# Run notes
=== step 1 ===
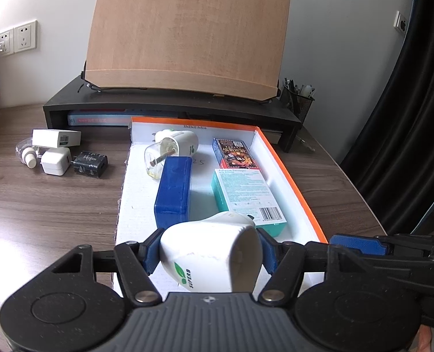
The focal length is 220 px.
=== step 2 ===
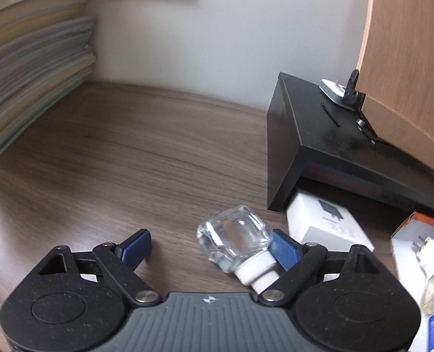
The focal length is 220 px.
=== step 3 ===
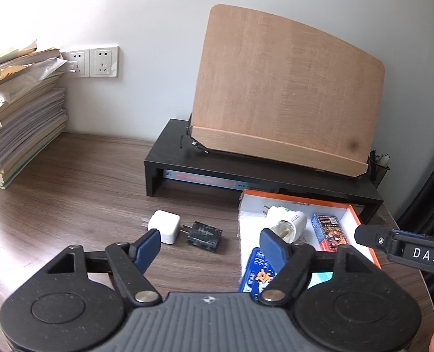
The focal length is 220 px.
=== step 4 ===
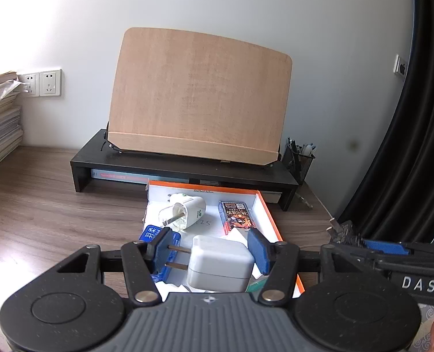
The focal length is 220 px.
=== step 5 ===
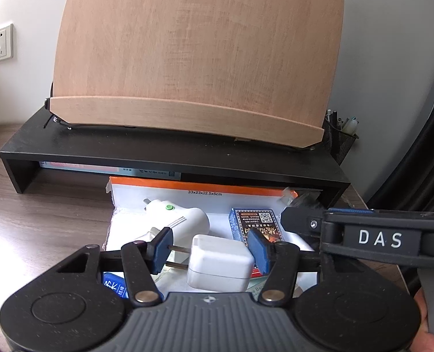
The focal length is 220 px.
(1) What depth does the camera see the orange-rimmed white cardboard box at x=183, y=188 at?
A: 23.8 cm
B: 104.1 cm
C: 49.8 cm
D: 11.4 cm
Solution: A
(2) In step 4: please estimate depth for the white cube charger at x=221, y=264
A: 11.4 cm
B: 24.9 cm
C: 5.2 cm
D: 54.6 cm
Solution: A
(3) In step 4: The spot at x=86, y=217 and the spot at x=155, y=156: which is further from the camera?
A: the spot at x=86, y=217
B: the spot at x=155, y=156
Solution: B
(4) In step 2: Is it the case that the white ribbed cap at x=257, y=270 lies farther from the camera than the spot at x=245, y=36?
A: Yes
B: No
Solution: B
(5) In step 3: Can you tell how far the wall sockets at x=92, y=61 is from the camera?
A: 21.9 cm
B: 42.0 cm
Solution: B
